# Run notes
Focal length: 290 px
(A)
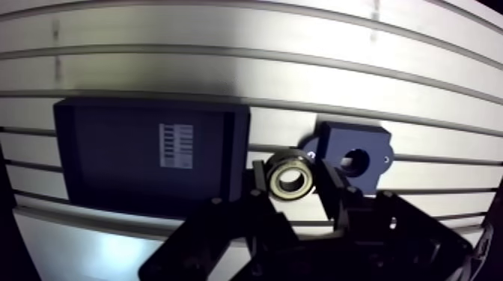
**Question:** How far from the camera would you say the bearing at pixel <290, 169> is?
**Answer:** Approximately 0.172 meters

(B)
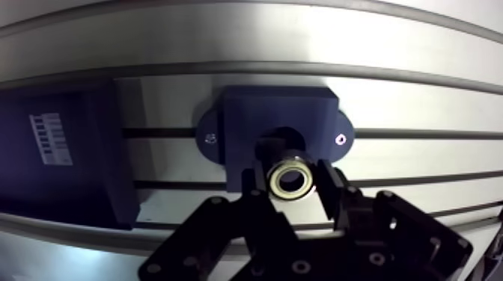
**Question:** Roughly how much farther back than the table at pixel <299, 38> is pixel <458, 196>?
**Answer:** Approximately 0.067 meters

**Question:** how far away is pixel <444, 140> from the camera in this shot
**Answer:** Approximately 0.219 meters

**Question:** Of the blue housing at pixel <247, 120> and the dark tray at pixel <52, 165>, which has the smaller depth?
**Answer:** The blue housing

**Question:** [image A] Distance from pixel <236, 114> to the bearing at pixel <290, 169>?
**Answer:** Approximately 0.110 meters

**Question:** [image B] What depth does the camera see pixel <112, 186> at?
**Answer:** Approximately 0.205 meters

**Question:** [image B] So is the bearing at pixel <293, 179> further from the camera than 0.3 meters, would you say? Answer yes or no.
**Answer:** No

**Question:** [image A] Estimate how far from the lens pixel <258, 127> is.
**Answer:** Approximately 0.303 meters

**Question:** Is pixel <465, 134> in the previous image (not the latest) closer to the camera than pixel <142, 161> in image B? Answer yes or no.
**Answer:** No

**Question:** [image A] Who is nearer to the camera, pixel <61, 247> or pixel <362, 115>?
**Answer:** Pixel <362, 115>

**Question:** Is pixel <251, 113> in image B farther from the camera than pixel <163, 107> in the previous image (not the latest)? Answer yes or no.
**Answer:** No

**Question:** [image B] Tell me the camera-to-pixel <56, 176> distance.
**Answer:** Approximately 0.230 meters

